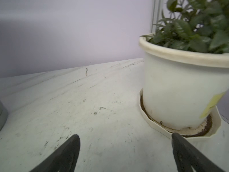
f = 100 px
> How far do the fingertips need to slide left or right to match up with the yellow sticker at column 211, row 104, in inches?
Approximately 5.1 inches right.
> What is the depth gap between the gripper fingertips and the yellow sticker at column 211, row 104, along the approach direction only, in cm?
5.0 centimeters ahead.
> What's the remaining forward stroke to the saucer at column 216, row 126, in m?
Still 0.063 meters.
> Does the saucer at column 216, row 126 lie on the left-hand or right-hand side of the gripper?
It's right for the saucer at column 216, row 126.
